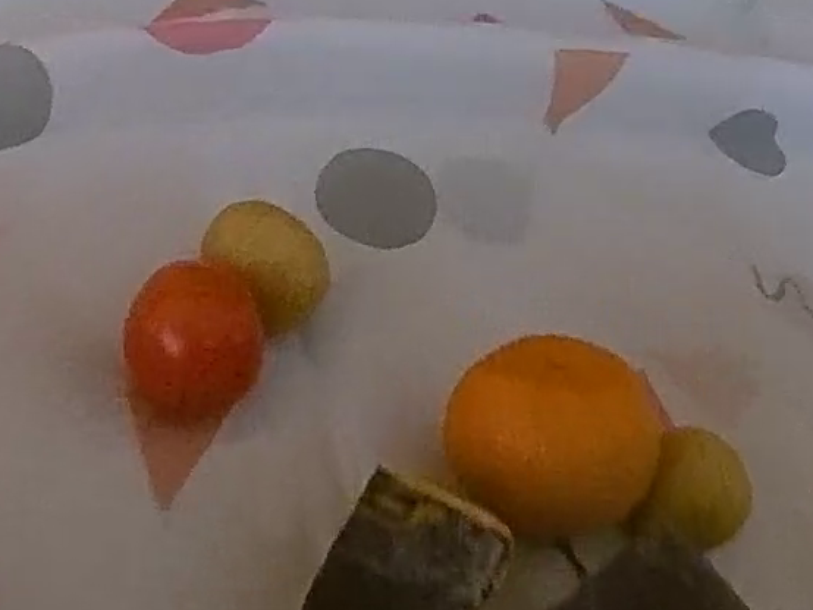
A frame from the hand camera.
Do you think the tomato at pixel 195,335 is too wide for the gripper fingers if they open to 0.05 metres? Write 1 for yes and 0 for no.
0
Please say which way the tomato at pixel 195,335 must be moved horizontally for it to be centred in this photo.
Right
